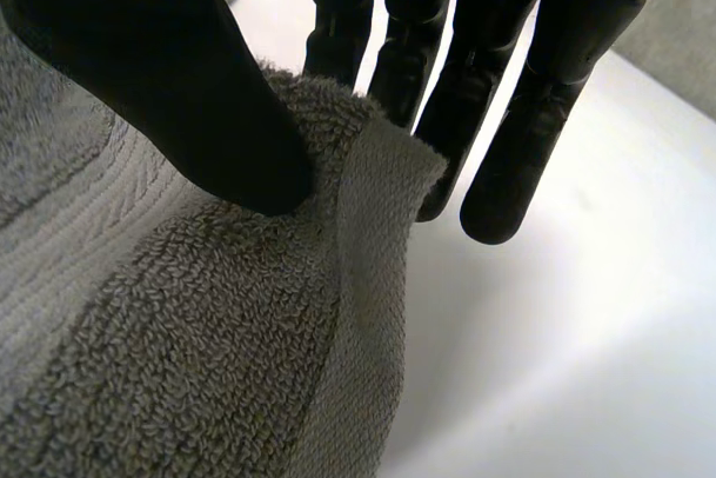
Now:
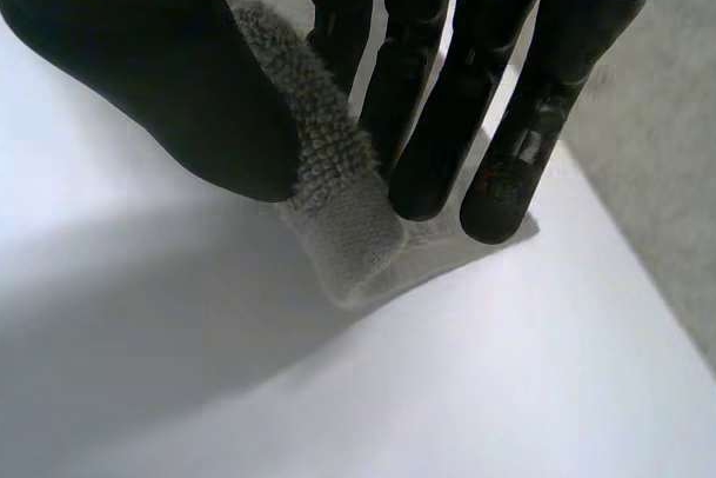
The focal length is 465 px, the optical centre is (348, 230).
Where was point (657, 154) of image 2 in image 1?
out of view
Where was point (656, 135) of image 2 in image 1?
out of view
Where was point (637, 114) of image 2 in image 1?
out of view
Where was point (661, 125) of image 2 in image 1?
out of view
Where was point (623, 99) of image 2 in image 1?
out of view
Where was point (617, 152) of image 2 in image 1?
out of view
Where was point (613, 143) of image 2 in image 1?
out of view
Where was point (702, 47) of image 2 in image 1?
out of view
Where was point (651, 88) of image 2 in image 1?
out of view
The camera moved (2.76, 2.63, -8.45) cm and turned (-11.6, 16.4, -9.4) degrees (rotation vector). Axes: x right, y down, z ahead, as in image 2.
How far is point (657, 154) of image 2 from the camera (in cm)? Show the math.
In image 1: out of view, so can't triangulate
Depth ≈ 53.7 cm
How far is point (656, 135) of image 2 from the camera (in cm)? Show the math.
In image 1: out of view, so can't triangulate
Depth ≈ 53.2 cm
